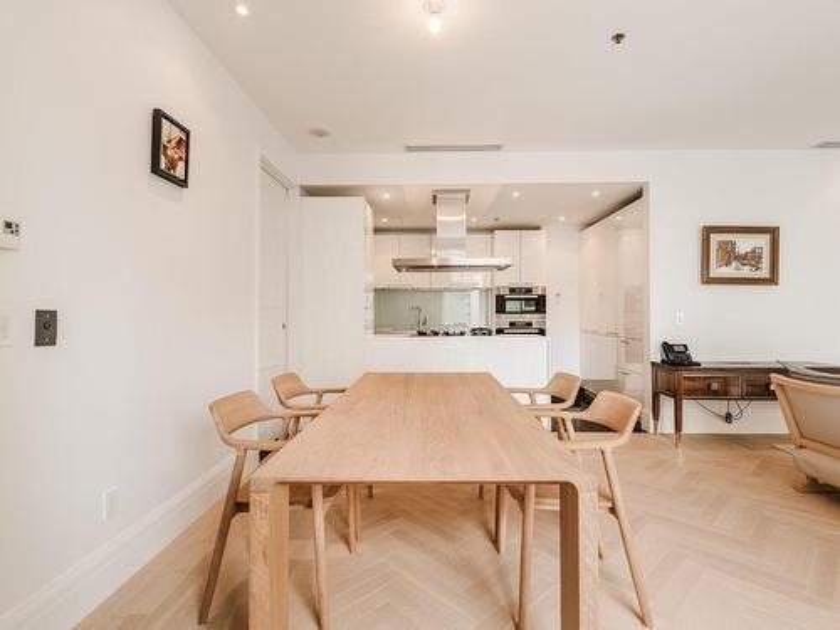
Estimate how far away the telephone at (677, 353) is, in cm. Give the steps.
Edges: (660, 359), (700, 363)
Actual span parallel to the image plane ≈ 35.6 cm
Apparent span = √((700 − 660)² + (363 − 359)²) = 40 px
Focal length ≈ 410 px
Depth = focal length × actual span / apparent span = 410 × 35.6 / 40 = 364.9 cm
